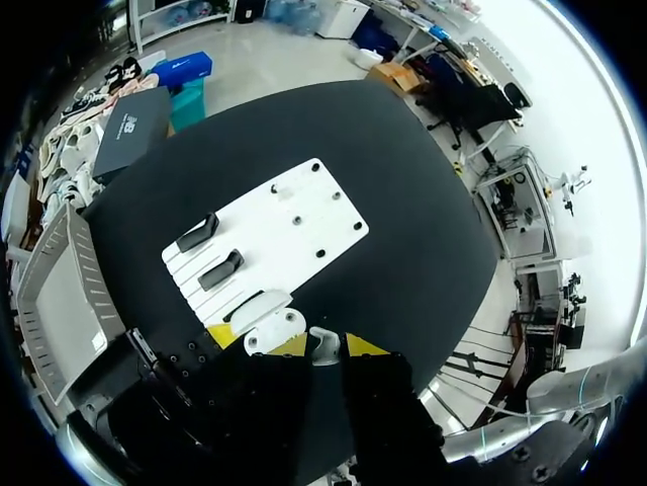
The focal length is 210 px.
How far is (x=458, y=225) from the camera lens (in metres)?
0.465

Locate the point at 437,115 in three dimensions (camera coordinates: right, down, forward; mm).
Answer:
(1260, -1593, 1839)

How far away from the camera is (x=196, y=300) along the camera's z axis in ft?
0.824

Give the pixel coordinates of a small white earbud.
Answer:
[324, 344]

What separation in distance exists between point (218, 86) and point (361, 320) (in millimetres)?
1783

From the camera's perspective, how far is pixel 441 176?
1.537 feet

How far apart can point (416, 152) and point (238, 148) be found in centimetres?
40.1

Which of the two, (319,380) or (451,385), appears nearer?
(319,380)

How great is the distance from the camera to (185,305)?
0.822ft

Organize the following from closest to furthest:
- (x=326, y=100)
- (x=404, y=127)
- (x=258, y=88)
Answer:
(x=326, y=100) < (x=404, y=127) < (x=258, y=88)

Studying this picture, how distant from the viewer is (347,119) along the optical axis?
0.393 m

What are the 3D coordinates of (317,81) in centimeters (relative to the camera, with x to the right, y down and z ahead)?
(-8.3, -145.5, 136.2)

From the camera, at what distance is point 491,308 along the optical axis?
1.669 metres

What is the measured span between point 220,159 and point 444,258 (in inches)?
19.13

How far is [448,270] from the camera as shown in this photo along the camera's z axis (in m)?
0.427

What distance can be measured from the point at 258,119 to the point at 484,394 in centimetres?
274.5

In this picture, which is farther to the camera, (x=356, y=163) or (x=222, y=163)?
(x=356, y=163)

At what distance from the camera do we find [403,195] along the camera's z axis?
1.339 feet
